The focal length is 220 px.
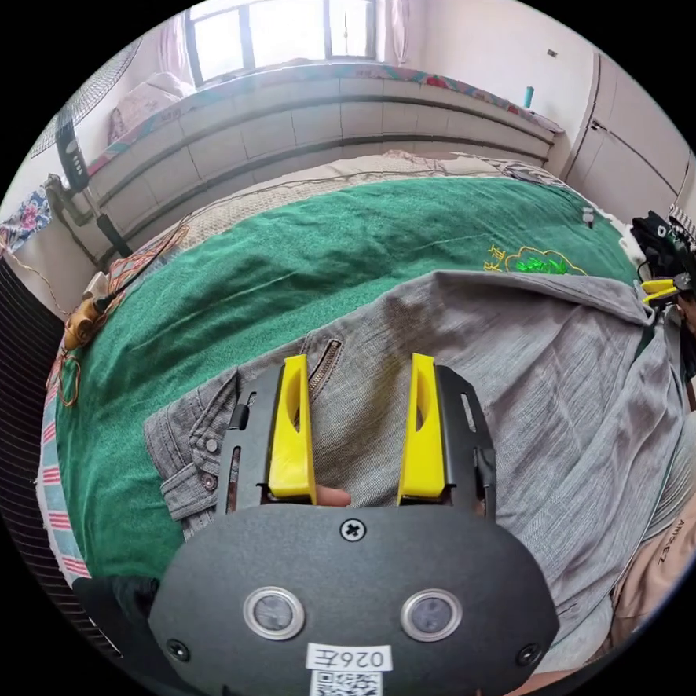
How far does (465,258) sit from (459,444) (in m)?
0.286

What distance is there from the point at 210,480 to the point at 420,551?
0.599ft

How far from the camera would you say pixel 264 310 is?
25.1 centimetres

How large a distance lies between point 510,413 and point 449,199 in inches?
14.39

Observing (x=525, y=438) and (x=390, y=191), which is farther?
(x=390, y=191)

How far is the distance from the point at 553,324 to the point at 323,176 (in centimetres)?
52.7

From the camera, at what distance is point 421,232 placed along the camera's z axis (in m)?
0.285

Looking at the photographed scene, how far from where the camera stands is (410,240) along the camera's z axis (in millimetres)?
281

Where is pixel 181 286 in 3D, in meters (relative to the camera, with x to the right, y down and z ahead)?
(-0.235, -0.089, 0.257)

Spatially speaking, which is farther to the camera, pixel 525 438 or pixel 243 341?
pixel 243 341

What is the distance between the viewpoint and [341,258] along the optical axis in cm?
27.0

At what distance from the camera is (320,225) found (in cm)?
29.3

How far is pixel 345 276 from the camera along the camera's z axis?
26.7cm

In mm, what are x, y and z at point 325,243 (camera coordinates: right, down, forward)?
(-31, -138, 278)

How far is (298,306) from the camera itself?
0.255 metres

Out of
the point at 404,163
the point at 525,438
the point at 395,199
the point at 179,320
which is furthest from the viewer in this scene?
the point at 404,163

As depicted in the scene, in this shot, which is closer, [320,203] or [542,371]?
[542,371]

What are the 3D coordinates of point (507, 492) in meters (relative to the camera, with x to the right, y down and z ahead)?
(0.125, 0.113, 0.123)

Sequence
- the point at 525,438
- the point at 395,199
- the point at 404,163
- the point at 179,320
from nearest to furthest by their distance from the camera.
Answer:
1. the point at 525,438
2. the point at 179,320
3. the point at 395,199
4. the point at 404,163

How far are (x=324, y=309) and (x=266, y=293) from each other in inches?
2.92

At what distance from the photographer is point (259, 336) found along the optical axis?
0.239m

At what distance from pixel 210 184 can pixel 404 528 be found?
50.91 inches

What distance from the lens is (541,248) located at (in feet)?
0.943
